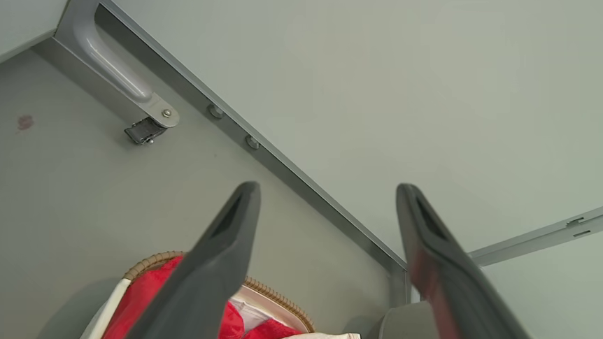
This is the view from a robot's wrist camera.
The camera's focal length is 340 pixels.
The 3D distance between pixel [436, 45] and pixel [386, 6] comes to 10.1 centimeters.
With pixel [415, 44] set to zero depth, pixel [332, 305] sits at 21.1 centimeters.
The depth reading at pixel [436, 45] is 53.3 centimeters.
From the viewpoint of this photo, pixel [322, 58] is 58.7 centimeters away.
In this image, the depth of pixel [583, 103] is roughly 53.8 centimeters.
